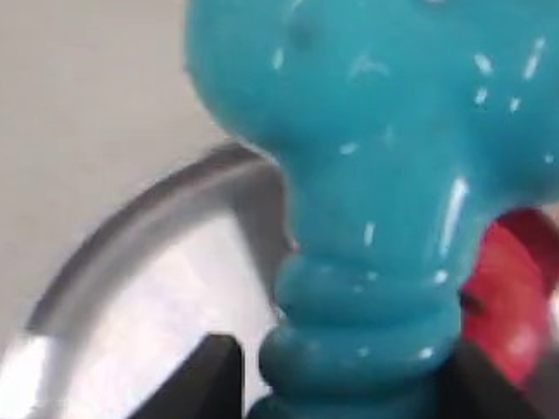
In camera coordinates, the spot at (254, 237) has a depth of 14.4 inches.
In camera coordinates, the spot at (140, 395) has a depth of 14.0 inches.
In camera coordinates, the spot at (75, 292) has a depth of 14.0 inches.
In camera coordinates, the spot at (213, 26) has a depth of 4.2 inches.
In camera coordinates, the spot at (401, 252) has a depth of 4.2 inches.
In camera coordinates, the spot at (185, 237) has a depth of 14.3 inches.
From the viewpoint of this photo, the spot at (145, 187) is 14.3 inches away.
